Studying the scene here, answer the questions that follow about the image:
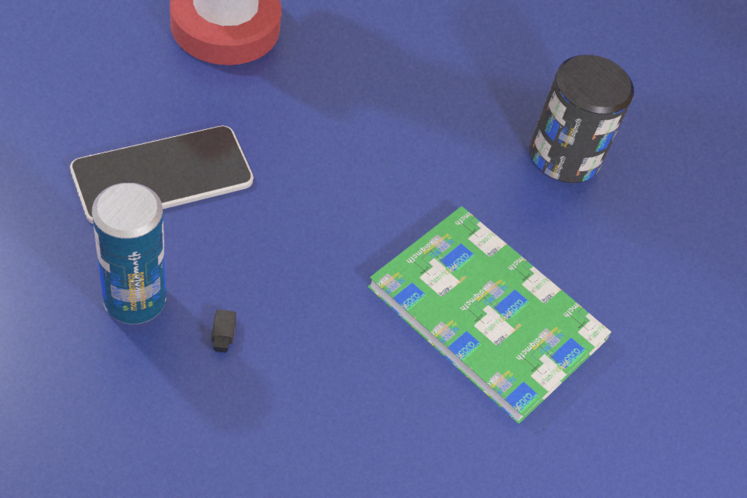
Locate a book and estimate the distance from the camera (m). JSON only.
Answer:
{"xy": [489, 312], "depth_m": 0.984}

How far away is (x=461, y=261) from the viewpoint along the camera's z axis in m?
1.011

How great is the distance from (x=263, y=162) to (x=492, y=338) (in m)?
0.282

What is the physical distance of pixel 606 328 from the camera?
0.990 meters

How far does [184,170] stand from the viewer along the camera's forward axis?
3.410ft

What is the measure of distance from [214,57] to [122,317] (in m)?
0.314

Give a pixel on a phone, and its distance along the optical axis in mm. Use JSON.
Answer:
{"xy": [168, 168], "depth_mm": 1038}

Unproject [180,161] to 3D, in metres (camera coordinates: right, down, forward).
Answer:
(-0.181, -0.082, 1.045)

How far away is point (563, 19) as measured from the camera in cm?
123.8

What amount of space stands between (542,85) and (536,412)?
1.267 ft

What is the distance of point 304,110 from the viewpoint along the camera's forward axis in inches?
43.78

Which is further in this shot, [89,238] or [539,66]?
[539,66]

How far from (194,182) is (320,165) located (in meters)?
0.123

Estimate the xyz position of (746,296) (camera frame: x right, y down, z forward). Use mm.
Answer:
(351, 44, 1051)

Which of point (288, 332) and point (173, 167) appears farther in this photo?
point (173, 167)

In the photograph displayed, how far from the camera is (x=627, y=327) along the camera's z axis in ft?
3.321

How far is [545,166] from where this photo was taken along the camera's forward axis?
1092 mm

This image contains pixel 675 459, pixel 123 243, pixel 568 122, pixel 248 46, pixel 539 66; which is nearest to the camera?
pixel 123 243

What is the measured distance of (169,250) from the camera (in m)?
0.997
